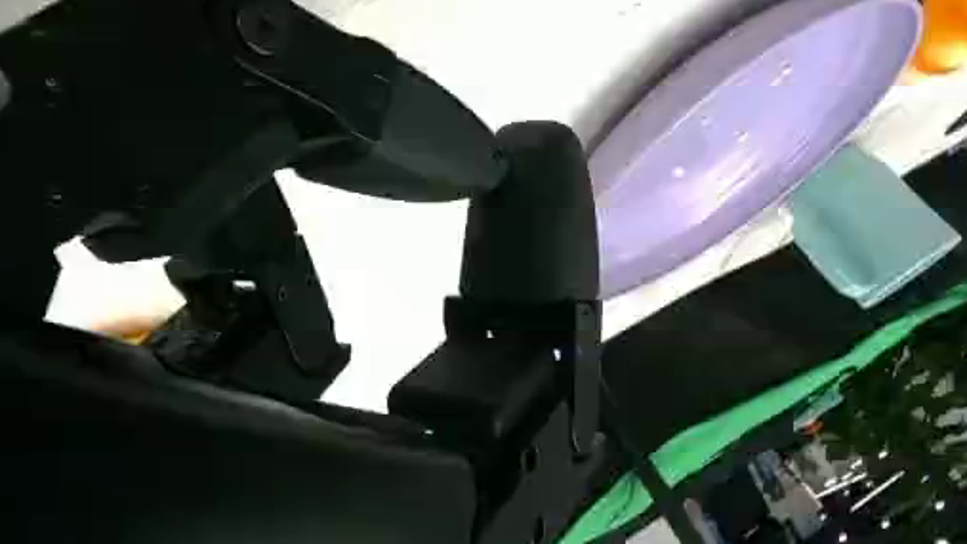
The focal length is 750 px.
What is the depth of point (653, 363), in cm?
94.3
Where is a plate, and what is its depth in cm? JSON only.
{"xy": [754, 126], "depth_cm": 37.2}
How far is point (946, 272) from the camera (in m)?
0.989
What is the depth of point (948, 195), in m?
0.999
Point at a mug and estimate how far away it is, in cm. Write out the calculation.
Location: (868, 224)
Opposite edges: (820, 273), (906, 187)
Span in the image = √((906 - 820)² + (273 - 187)²) = 122 px
Physical span ≈ 8.4 cm
Distance from the camera = focal length × physical span / span in the image = 750 × 8.4 / 122 = 51.6 cm
